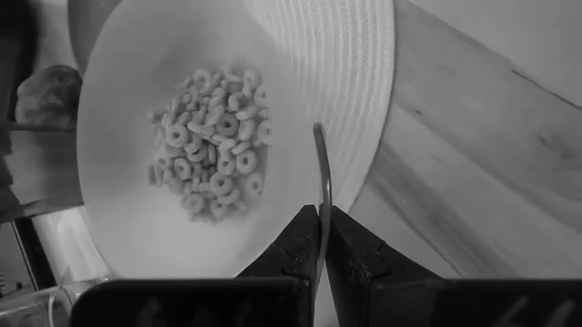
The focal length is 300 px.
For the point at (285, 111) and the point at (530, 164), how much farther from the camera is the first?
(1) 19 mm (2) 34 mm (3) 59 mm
(3)
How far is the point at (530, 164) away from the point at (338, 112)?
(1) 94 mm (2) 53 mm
(1)
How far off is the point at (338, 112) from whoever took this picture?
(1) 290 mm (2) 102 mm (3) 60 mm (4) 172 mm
(4)
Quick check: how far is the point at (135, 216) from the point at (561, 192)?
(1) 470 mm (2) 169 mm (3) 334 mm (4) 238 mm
(4)
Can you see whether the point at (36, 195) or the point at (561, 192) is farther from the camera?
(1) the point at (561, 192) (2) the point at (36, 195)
(2)
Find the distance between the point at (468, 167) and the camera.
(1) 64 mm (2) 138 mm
(2)
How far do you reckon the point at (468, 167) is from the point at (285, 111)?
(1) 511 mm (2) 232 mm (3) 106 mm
(3)
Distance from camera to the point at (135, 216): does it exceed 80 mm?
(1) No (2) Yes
(2)
